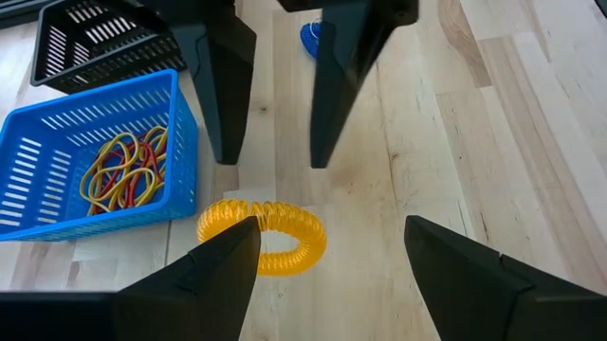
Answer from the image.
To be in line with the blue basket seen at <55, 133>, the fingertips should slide 0.23 meters to the left.
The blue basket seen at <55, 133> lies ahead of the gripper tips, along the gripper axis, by 0.17 meters.
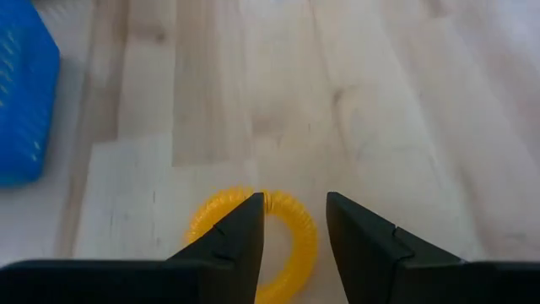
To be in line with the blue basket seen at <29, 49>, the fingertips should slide 0.13 meters to the left.
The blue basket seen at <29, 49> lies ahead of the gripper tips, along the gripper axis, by 0.05 meters.
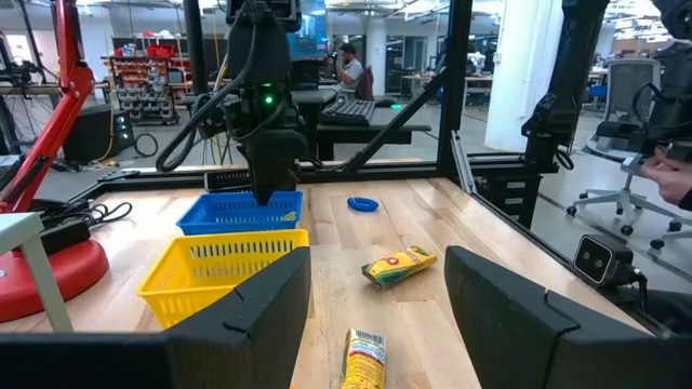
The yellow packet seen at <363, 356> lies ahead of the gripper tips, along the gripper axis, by 0.12 meters.
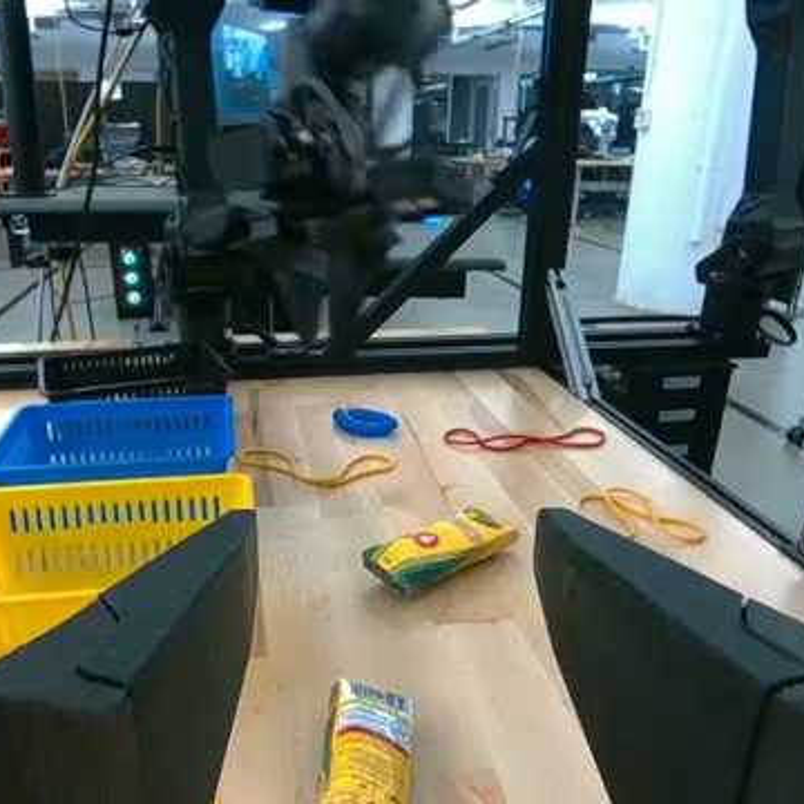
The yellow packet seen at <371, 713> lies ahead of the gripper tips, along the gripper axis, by 0.13 meters.
